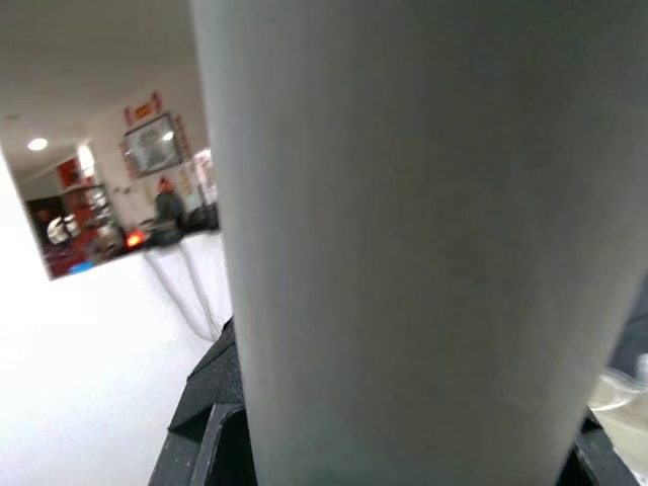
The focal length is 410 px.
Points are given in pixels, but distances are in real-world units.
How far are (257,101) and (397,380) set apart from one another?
4.0cm

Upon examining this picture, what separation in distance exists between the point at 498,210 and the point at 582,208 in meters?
0.01

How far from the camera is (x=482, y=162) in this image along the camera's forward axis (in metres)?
0.05

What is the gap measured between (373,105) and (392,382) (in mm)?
36

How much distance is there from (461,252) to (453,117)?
1.5cm

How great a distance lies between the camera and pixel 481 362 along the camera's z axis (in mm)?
54

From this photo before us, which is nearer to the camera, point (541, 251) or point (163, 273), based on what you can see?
point (541, 251)

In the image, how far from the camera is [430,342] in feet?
0.17

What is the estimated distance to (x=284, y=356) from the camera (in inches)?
2.29

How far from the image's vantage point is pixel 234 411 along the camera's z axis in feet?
0.22

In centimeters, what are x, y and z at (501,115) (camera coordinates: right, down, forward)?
(1.9, -1.4, 4.5)

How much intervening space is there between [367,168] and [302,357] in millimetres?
27

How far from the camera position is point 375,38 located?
0.04 m

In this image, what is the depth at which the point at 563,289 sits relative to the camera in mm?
51

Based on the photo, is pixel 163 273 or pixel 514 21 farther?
pixel 163 273

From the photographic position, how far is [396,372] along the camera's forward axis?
55 mm

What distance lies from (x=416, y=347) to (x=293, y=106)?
34 millimetres

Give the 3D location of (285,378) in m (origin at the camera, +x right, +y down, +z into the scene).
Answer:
(-0.006, 0.020, 0.059)

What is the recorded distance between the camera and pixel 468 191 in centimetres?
4.7

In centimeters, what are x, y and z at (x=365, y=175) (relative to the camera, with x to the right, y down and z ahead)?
(0.5, -0.7, 4.7)
